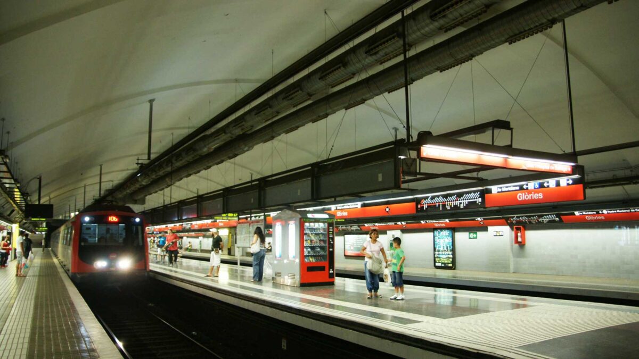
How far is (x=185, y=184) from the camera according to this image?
30.8 m

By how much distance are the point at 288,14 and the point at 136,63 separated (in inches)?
144

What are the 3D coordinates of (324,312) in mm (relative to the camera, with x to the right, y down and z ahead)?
(92, 2418, 8086)

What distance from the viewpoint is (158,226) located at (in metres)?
34.7

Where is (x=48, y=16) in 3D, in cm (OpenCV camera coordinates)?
(-422, -254, 696)

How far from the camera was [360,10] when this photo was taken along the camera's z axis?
28.0 feet

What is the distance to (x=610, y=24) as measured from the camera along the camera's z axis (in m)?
8.26

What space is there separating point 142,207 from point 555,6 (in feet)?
147

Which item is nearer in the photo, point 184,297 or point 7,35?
point 7,35

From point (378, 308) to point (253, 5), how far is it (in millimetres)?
6192

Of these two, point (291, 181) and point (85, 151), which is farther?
point (85, 151)

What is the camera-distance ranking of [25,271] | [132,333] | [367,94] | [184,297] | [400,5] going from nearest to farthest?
[400,5] → [367,94] → [132,333] → [184,297] → [25,271]

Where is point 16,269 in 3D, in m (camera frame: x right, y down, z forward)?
(-12.51, 3.74, 18.47)

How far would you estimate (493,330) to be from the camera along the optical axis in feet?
22.0

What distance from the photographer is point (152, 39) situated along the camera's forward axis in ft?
28.6

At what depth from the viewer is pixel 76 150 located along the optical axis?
18.0 metres

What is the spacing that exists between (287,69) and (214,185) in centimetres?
2032

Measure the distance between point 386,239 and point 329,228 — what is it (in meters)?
10.1

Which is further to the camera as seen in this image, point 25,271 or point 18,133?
point 25,271

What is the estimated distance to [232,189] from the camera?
16.1 meters

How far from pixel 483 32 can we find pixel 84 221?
511 inches

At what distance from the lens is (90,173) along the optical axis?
1004 inches

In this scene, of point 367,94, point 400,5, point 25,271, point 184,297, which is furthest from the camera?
point 25,271
